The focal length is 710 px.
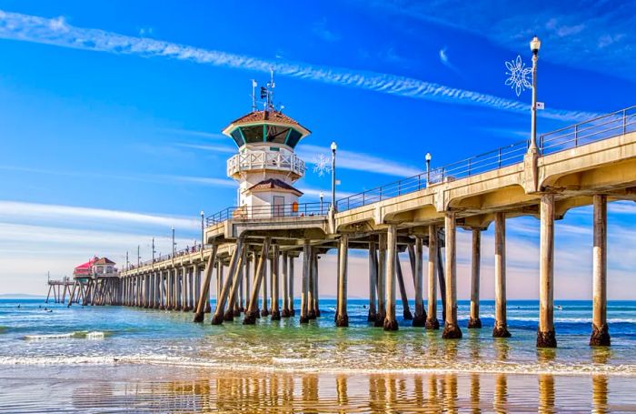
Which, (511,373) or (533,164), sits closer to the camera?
(511,373)

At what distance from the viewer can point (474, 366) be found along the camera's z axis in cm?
1870

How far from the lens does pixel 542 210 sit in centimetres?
2308

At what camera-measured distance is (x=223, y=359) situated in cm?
2170

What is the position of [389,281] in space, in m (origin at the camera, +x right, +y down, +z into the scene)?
(3.39, 3.54, 33.66)

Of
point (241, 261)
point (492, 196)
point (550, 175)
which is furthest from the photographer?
point (241, 261)

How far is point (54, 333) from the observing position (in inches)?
1604

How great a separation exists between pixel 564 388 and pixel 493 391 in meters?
1.49

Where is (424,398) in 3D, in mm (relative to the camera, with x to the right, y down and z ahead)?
(1912, 3433, 12672)

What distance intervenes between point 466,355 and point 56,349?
15.6m

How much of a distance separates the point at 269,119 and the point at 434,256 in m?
19.9

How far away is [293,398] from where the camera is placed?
511 inches

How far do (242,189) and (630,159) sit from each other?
1287 inches

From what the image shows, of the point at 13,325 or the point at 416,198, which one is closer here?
the point at 416,198

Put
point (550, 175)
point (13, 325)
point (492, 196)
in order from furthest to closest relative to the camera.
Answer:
point (13, 325)
point (492, 196)
point (550, 175)

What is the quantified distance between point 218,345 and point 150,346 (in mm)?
2798

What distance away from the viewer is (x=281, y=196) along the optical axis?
46938 millimetres

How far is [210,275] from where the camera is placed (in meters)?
44.6

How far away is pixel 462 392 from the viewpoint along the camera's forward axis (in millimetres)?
13453

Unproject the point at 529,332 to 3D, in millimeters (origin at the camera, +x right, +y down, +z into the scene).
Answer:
(10485, 6223, 35125)

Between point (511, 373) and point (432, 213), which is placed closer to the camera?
point (511, 373)

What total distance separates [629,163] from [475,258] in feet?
43.0

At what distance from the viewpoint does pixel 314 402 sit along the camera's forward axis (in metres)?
12.4
